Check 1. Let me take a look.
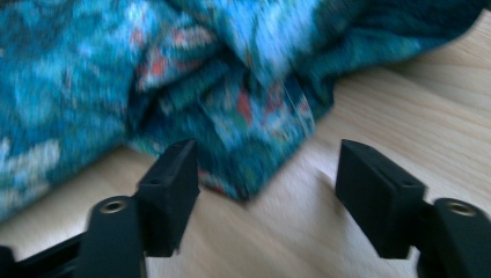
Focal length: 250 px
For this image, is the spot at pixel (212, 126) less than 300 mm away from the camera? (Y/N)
Y
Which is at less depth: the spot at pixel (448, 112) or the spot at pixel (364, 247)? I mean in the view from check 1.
spot at pixel (364, 247)
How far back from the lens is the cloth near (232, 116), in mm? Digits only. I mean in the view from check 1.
120
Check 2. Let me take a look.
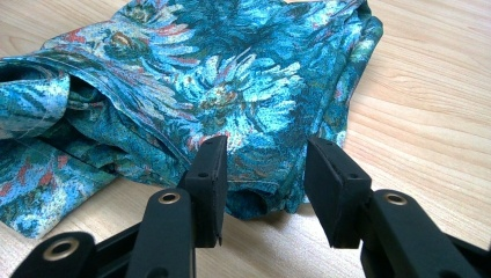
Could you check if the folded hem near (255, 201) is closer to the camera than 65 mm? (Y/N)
N
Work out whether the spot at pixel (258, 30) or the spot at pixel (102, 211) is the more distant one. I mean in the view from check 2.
spot at pixel (258, 30)
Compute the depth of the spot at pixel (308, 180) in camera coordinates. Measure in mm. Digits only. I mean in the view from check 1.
111
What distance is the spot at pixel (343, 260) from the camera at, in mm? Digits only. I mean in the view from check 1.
96
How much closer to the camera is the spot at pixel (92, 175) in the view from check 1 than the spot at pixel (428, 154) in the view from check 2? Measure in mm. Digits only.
60
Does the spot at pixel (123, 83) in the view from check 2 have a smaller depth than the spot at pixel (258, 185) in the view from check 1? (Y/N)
N
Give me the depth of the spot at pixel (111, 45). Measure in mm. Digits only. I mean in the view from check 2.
177
